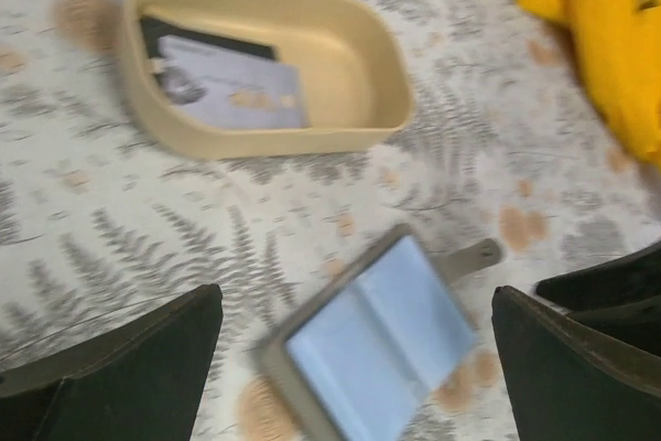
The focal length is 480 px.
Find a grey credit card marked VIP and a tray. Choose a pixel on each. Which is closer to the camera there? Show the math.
Grey credit card marked VIP: at (230, 87), depth ≈ 27.6 cm
Tray: at (328, 35), depth ≈ 35.5 cm
Compare the depths: 27.6 < 35.5
Closer to the camera: grey credit card marked VIP
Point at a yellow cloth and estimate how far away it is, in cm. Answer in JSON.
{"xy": [624, 6], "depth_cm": 59.9}
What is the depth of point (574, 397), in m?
0.094
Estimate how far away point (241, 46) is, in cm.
28.7
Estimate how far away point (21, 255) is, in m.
0.213
